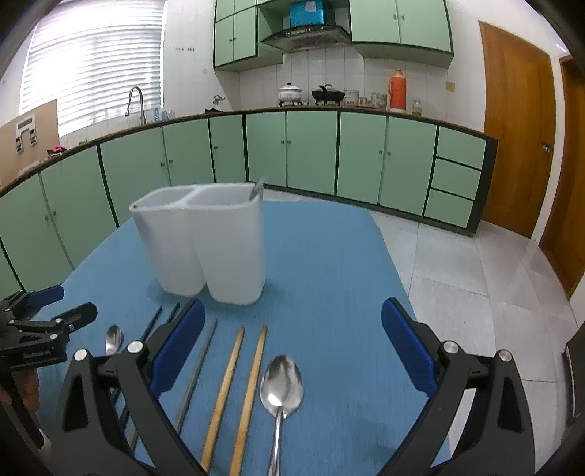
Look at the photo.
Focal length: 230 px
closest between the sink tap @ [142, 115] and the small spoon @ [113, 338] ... the small spoon
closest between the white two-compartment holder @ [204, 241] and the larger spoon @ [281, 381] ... the larger spoon
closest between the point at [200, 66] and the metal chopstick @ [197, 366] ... the metal chopstick @ [197, 366]
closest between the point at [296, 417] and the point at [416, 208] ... the point at [296, 417]
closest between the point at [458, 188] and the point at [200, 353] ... the point at [200, 353]
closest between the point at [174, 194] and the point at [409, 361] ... the point at [409, 361]
